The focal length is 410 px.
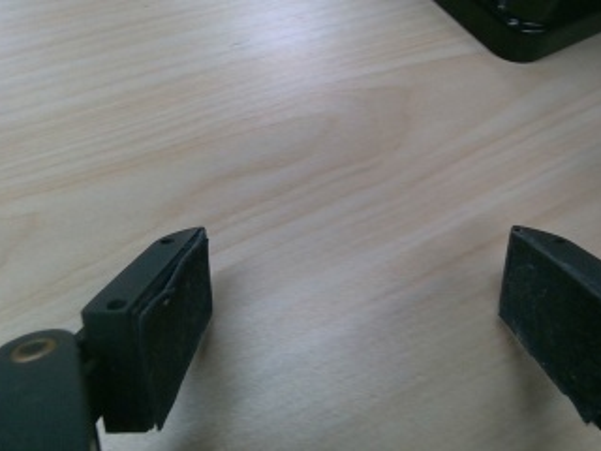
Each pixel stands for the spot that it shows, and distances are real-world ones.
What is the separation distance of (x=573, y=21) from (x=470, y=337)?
0.12 m

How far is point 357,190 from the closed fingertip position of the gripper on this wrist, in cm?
2.2

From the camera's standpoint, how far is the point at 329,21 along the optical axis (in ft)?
0.53

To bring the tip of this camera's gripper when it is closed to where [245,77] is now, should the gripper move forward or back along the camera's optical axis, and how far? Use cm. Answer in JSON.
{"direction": "forward", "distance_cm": 3.5}

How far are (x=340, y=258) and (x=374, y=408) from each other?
0.04m

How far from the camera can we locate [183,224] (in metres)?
0.12

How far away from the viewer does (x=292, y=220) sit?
12.0cm

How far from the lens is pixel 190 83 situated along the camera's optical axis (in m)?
0.15

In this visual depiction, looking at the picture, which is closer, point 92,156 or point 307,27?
point 92,156

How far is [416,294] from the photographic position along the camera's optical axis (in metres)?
0.11

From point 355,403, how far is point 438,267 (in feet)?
0.14

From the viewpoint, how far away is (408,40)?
0.16 m

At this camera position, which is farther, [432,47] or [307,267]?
[432,47]

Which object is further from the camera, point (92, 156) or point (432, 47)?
point (432, 47)

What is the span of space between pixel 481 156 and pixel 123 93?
0.409 ft

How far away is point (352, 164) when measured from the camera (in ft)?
0.42

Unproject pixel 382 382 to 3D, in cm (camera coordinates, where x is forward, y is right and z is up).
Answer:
(9.9, 2.0, -3.8)

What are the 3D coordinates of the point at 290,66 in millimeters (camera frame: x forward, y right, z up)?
(150, -4, 58)

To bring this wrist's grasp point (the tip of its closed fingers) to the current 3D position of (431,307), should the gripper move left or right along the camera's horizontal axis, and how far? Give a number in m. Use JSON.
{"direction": "right", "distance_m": 0.020}

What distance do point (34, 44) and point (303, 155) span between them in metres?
0.12

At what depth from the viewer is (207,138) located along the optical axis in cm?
13.5

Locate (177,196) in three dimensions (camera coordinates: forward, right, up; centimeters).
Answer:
(12.5, -3.7, 0.9)

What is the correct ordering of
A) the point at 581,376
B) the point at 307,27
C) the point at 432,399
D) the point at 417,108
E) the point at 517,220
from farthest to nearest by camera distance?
the point at 307,27 → the point at 417,108 → the point at 517,220 → the point at 432,399 → the point at 581,376

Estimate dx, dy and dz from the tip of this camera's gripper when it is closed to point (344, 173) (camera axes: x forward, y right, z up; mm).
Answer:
(15, -1, 24)

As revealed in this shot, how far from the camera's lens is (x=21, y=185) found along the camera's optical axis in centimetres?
12.8

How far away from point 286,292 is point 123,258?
0.05 m

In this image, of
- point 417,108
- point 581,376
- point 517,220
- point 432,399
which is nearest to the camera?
point 581,376
